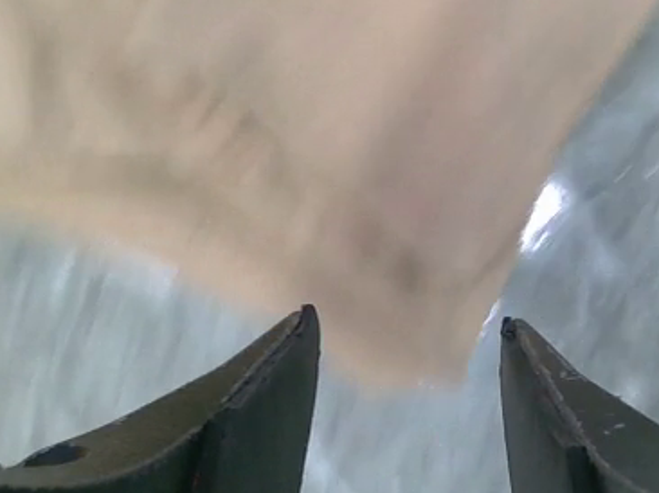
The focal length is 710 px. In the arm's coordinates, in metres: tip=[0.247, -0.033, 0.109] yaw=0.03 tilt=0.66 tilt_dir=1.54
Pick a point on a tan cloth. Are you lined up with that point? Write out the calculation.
Tan cloth: pixel (281, 54)
Where the gripper would land if lowered vertically: (409, 236)
Gap right in the picture ~ -0.042 m
Gap up in the picture ~ 0.061 m
Picture right, in the arm's axes = (cos(yaw), sin(yaw)) = (cos(0.03), sin(0.03)) = (1.000, 0.030)
Picture up, in the arm's axes = (-sin(yaw), cos(yaw)) = (-0.030, 1.000)
Move = gap right * picture right + gap up * picture up = -0.042 * (1.000, 0.030) + 0.061 * (-0.030, 1.000) = (-0.044, 0.060) m
New position = tip + move = (0.247, -0.033) + (-0.044, 0.060) = (0.203, 0.027) m
Distance to move = sqrt((-0.044)**2 + 0.060**2) = 0.074 m
Lined up (within 0.02 m)? 0.074 >= 0.02, so no
